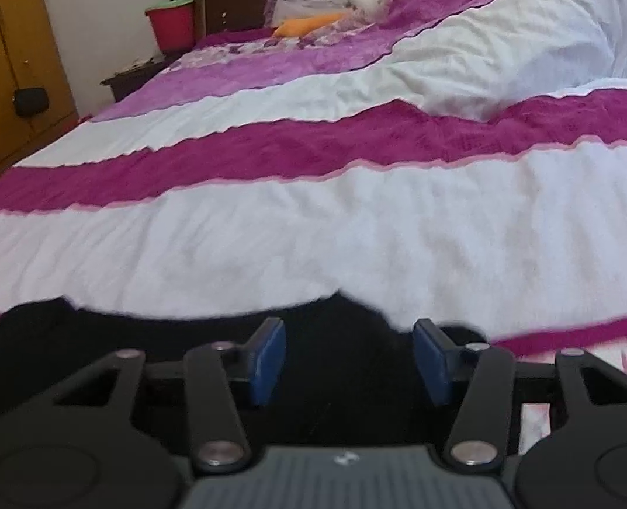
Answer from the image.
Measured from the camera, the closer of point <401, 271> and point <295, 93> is point <401, 271>.
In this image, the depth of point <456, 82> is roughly 52.3 cm.
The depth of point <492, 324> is 23.1 cm.
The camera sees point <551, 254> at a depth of 25.4 cm.
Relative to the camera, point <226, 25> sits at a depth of 180.2 cm.
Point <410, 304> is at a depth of 26.3 cm.
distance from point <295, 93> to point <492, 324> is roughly 54.4 cm
